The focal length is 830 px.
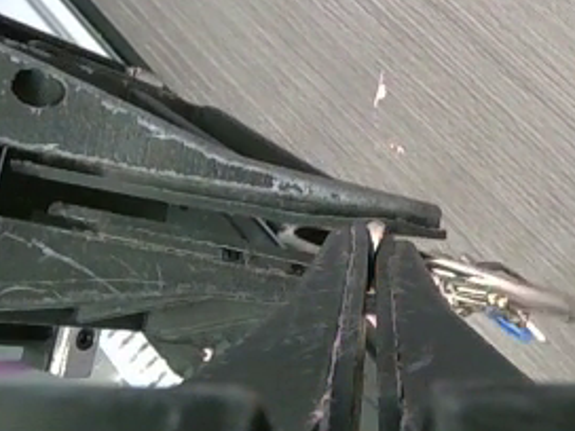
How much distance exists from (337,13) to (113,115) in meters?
0.389

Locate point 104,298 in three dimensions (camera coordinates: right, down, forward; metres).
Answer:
(-0.033, 0.015, 0.157)

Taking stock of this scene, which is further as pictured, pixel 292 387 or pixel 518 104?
pixel 518 104

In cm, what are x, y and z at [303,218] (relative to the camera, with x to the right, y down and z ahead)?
(0.3, 0.0, 16.1)

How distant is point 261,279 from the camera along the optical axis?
0.522 feet

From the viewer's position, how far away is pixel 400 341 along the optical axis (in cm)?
9.3

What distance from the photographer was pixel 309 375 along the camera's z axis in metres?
0.086

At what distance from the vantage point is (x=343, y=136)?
51.2 centimetres

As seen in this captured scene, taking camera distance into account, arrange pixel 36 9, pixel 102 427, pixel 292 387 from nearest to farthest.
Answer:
pixel 102 427 → pixel 292 387 → pixel 36 9

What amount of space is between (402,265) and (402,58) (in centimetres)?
39.9

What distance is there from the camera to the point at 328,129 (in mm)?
516

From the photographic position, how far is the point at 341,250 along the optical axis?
13.2 cm

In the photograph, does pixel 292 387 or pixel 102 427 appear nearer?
pixel 102 427

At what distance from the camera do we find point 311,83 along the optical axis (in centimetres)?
52.5

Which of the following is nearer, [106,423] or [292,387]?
[106,423]

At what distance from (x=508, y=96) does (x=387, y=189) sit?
0.091 metres

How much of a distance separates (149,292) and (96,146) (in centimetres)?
2.9

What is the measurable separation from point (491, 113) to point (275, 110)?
138 mm

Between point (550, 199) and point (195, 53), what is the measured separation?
253mm

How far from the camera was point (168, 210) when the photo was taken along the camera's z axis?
17.2cm

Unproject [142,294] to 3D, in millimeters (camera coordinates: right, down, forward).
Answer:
(-26, 14, 157)

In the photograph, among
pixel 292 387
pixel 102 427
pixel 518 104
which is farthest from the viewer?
pixel 518 104

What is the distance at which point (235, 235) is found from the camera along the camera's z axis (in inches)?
6.63
